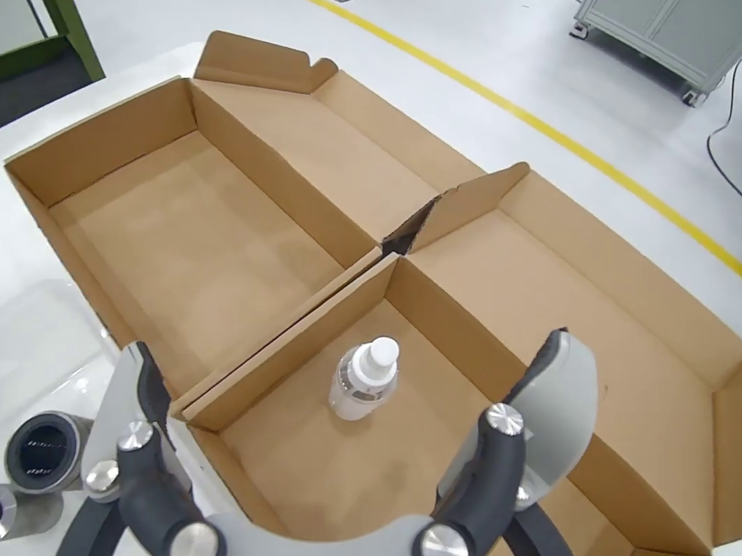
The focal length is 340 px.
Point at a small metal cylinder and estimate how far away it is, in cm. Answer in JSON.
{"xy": [42, 455], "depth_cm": 22.3}
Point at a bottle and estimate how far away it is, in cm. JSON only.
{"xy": [365, 376], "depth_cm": 19.2}
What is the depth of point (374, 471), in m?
0.277
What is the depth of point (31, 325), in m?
0.236
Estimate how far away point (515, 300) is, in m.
0.297
